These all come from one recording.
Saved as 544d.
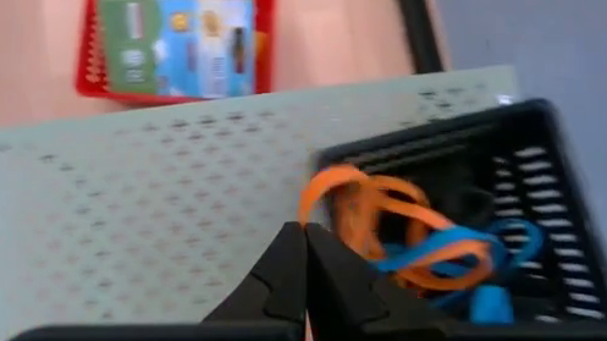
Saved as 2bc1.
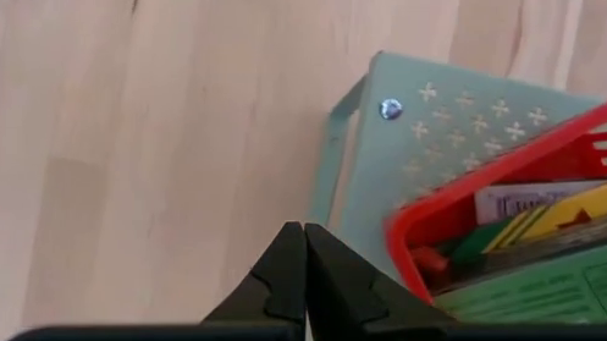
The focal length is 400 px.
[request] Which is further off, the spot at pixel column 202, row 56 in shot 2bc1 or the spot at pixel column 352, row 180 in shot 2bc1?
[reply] The spot at pixel column 202, row 56 in shot 2bc1.
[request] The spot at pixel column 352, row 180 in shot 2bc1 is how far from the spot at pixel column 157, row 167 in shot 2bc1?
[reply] About 6.8 inches.
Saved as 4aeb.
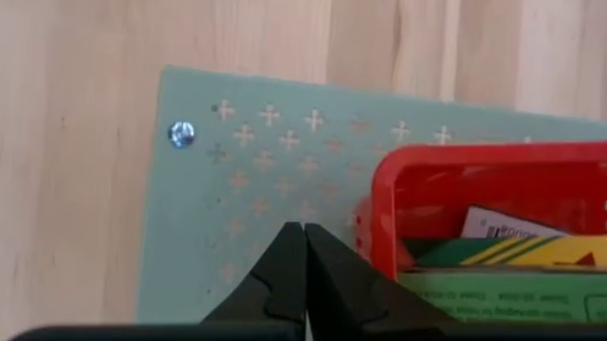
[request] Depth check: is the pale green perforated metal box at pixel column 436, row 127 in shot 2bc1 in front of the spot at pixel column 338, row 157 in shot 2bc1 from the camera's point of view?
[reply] Yep.
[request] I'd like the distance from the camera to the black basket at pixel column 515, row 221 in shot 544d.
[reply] About 8.0 inches.
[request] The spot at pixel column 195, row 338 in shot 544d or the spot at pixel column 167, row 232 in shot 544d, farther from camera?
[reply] The spot at pixel column 167, row 232 in shot 544d.
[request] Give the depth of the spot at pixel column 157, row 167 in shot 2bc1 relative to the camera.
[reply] About 11.2 inches.
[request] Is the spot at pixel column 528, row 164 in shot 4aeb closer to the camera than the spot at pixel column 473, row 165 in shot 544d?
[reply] Yep.
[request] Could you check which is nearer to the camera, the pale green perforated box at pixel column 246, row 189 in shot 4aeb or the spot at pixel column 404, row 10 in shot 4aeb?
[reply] The pale green perforated box at pixel column 246, row 189 in shot 4aeb.
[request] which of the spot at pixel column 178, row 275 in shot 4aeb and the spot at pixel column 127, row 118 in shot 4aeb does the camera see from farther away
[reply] The spot at pixel column 127, row 118 in shot 4aeb.
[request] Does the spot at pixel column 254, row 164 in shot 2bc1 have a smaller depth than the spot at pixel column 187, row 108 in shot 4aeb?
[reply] Nope.
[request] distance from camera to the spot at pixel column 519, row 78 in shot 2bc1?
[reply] About 12.4 inches.
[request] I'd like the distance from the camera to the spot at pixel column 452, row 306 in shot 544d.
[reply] About 7.2 inches.
